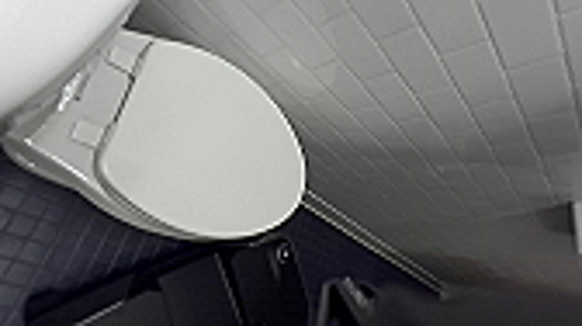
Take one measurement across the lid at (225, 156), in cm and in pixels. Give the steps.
True size ≈ 40.5 cm
Edges: (126, 107), (299, 194)
Size in pixels = √((299 − 126)² + (194 − 107)²) = 194 px
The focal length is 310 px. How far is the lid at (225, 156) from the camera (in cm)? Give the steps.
Depth = focal length × true size / size in pixels = 310 × 40.5 / 194 = 64.7 cm
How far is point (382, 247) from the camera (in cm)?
181.6
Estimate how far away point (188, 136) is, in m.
0.586
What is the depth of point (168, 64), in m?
0.579
